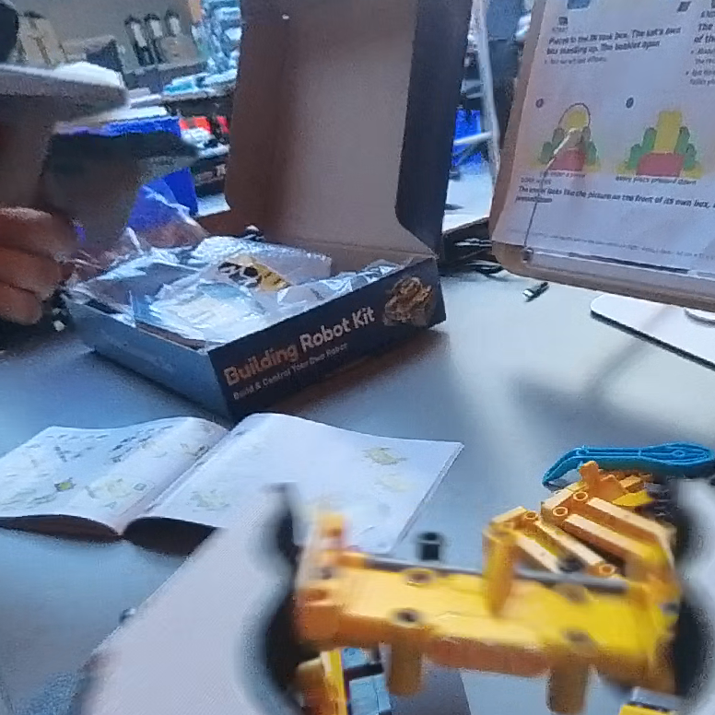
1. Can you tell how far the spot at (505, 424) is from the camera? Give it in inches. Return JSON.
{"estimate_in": 20.0}
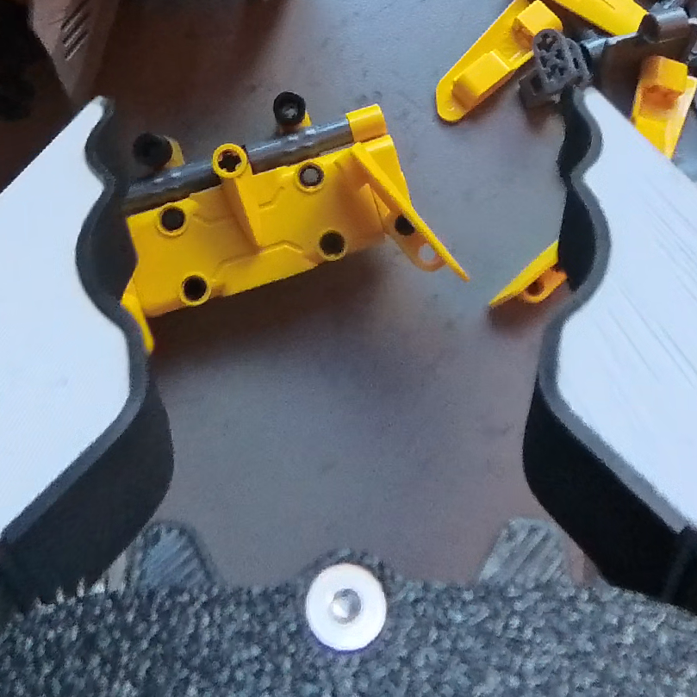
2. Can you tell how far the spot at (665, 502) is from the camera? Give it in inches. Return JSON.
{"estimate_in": 2.7}
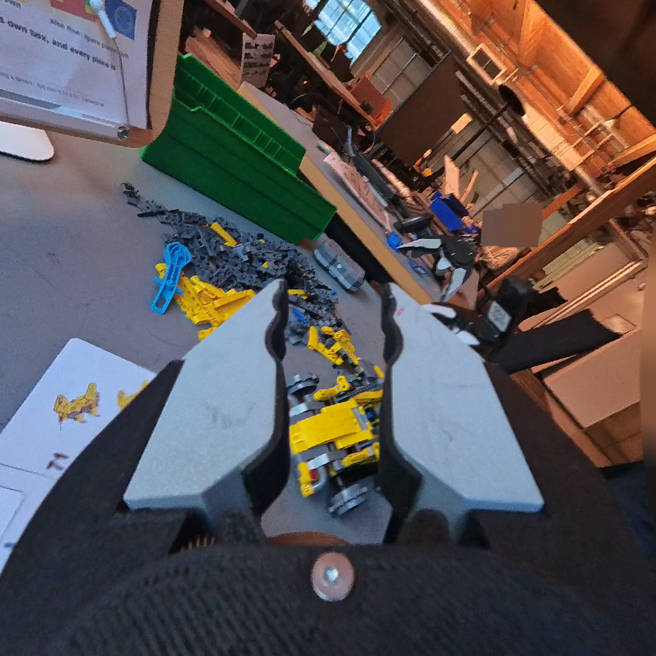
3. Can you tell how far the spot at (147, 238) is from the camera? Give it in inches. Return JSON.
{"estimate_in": 15.2}
